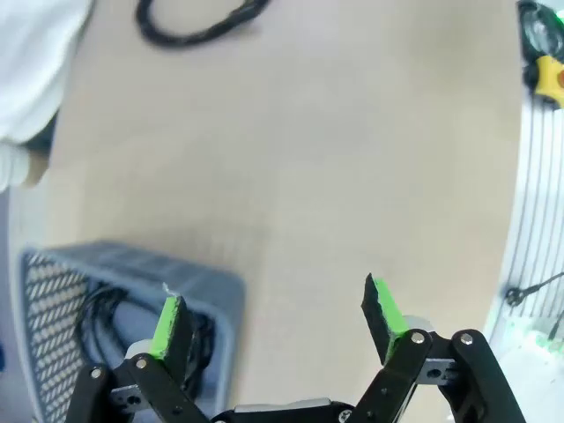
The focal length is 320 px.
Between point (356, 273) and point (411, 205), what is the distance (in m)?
0.095

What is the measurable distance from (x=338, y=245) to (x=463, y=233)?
0.148 m

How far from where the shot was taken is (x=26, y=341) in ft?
0.771

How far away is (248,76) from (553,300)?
0.680 meters

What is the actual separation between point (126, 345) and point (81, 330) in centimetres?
6.3

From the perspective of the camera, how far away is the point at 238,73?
1.071 feet

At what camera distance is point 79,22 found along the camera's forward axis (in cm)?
31.8

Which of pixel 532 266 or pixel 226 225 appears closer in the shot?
pixel 226 225

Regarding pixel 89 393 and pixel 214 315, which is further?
pixel 214 315

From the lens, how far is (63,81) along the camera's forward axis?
33.7 cm

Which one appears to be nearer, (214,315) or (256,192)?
(214,315)

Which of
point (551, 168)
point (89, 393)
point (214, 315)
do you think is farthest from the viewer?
point (551, 168)

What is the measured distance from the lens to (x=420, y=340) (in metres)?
0.094

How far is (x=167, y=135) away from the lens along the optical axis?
337 mm

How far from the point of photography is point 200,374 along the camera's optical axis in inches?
13.61

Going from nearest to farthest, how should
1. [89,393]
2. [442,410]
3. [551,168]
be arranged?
[89,393]
[442,410]
[551,168]

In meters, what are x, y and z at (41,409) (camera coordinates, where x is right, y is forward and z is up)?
(-0.286, 0.246, -0.228)

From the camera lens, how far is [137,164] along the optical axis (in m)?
0.341

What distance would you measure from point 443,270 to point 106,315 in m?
0.410

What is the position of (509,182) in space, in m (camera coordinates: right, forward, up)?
(0.274, 0.319, 0.041)

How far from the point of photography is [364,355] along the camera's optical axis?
1.133ft

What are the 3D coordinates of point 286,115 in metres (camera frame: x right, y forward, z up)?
(0.003, 0.328, 0.107)

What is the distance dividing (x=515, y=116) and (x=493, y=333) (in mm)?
393
